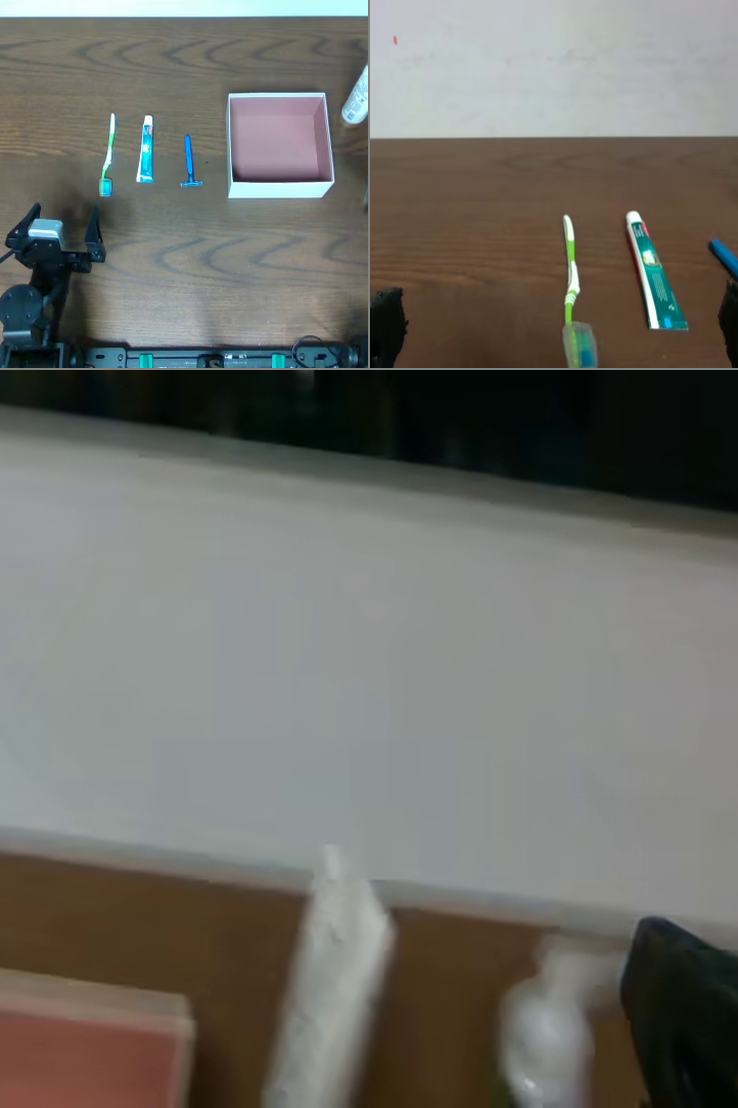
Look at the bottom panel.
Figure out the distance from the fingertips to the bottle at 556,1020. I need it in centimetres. roughly 35.5 cm
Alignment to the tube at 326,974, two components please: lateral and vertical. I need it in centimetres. right by 2.7 cm / down by 21.4 cm
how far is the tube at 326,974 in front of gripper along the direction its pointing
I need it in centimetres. roughly 21.4 cm
